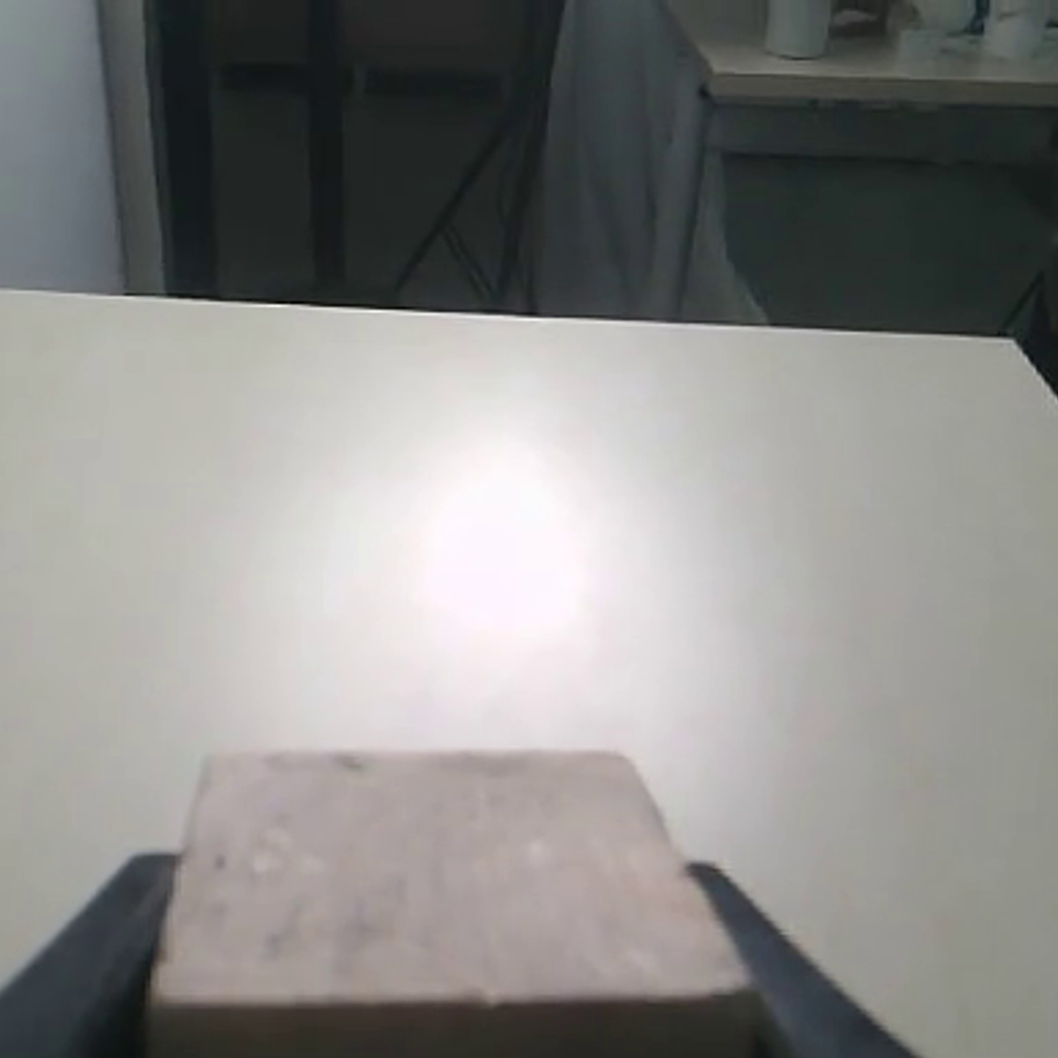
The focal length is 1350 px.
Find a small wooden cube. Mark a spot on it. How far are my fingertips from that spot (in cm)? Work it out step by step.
Where the fingertips would meet: at (440, 955), depth ≈ 12.0 cm
Small wooden cube: at (456, 1012), depth ≈ 8.7 cm
Ahead = object depth − fingertip depth = 8.7 − 12.0 = -3.3 cm
Right of the fingertips ≈ 0.1 cm
Down from the fingertips ≈ -0.5 cm
Straight-line distance = √(ahead² + right² + down²) = √((-3.3)² + 0.1² + (-0.5)²) = 3.3 cm
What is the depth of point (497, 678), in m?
0.528
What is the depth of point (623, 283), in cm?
212.4
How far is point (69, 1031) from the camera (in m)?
0.084
